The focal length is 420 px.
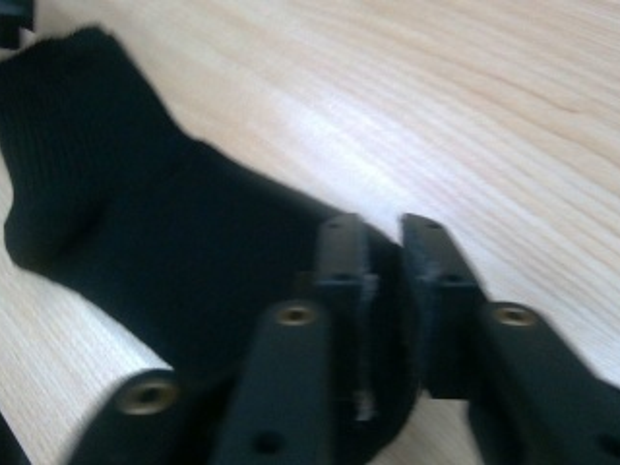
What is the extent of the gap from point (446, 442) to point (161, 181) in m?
0.157

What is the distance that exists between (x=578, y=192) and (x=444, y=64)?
9.1 centimetres

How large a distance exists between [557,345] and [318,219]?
12.2 cm

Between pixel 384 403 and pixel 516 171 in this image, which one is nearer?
pixel 384 403

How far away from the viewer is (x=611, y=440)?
0.045 m

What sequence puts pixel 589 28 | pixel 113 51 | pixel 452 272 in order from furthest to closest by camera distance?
1. pixel 113 51
2. pixel 589 28
3. pixel 452 272

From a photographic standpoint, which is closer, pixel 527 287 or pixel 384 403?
pixel 384 403

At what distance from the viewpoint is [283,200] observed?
0.184 m

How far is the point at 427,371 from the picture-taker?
78 millimetres

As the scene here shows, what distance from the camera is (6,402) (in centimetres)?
16.4

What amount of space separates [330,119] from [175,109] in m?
0.081

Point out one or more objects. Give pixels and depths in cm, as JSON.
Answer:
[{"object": "sock", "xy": [121, 223], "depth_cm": 18.7}]

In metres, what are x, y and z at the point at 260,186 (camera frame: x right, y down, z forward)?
(-0.022, -0.020, 0.189)

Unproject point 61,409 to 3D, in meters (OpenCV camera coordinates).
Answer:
(-0.091, 0.065, 0.160)

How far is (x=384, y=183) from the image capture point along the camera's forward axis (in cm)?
18.3

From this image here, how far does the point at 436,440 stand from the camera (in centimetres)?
13.2

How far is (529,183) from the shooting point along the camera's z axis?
17.2cm

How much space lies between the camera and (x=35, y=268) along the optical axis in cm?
18.5
